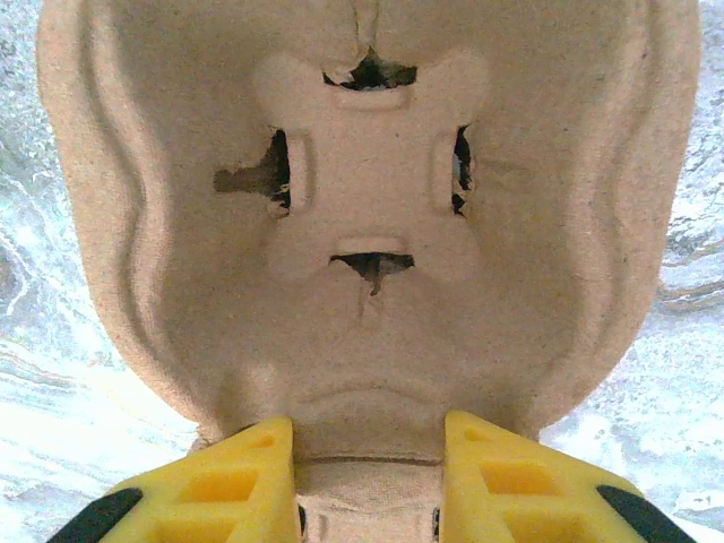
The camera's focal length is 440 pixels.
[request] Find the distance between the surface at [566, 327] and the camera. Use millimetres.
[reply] 84 millimetres
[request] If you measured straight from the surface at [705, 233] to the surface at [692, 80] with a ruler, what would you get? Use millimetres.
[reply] 104 millimetres
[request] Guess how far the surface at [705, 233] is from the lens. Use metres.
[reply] 0.148 metres
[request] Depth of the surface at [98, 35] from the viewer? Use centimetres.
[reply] 6.8 centimetres
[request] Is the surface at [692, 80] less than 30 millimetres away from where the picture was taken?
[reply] no
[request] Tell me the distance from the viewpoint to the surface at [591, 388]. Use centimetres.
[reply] 8.4 centimetres
